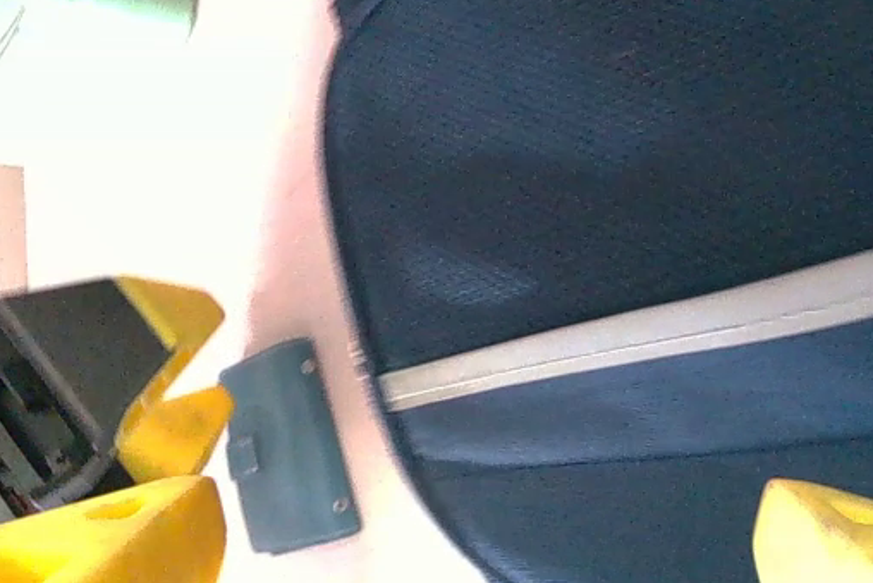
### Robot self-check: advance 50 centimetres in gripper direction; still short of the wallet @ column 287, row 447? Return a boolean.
false

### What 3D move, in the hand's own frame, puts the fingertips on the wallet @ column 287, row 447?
left: 10.6 centimetres, down: 17.3 centimetres and forward: 20.8 centimetres

